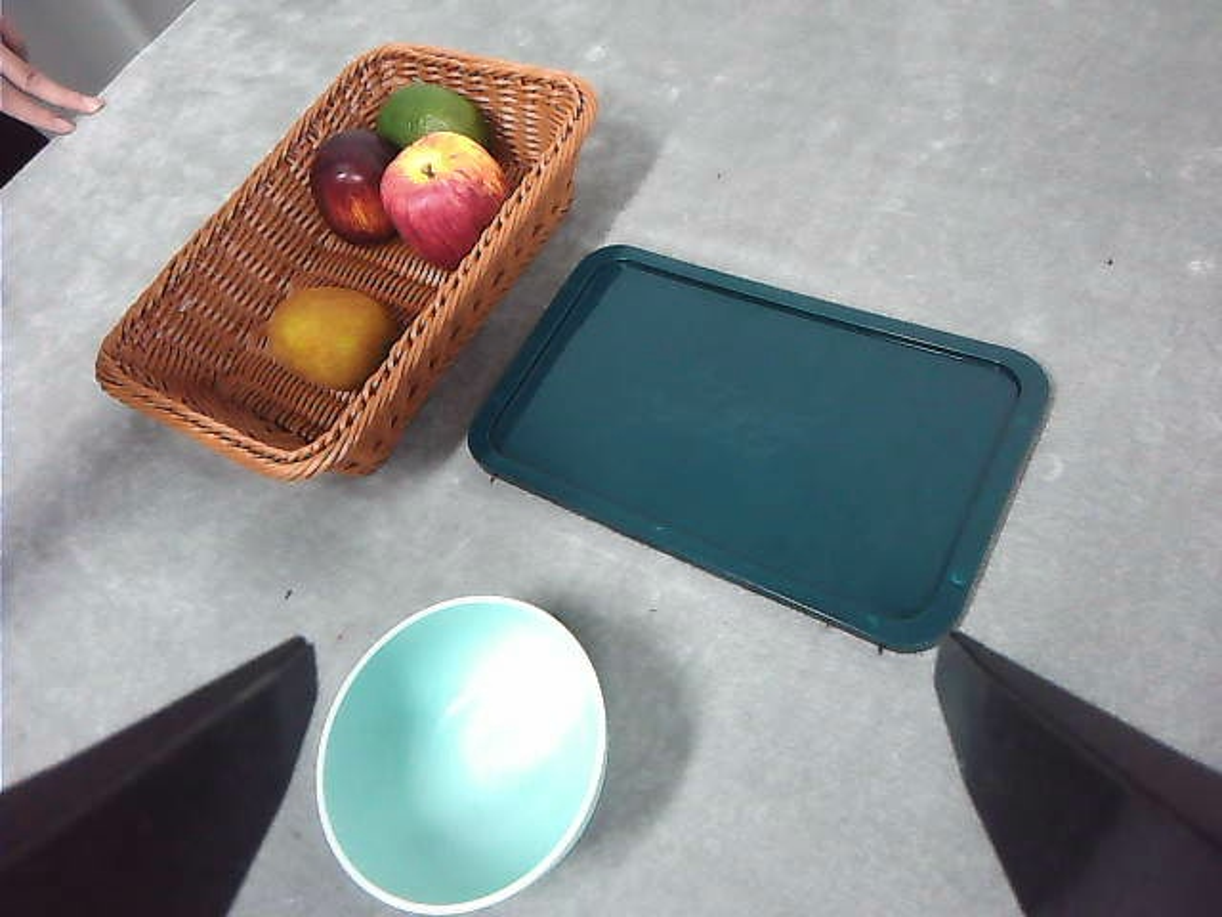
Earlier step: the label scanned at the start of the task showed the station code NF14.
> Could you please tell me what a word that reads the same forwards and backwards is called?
A palindrome
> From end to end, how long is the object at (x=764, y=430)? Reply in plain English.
It measures roughly 0.271m.
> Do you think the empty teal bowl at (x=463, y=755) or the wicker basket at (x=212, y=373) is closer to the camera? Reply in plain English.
The empty teal bowl is closer.
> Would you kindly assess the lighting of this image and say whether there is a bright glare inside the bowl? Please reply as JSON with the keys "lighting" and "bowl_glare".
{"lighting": "bright", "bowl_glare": true}
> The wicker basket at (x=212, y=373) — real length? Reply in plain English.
It's about 0.291m long.
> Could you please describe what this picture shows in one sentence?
A wicker basket holding four pieces of fruit, an empty dark teal tray and an empty light turquoise bowl sit on a grey surface, with dark gripper jaws at the lower edges and part of a person's hand at the upper left.
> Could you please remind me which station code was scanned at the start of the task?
NF14
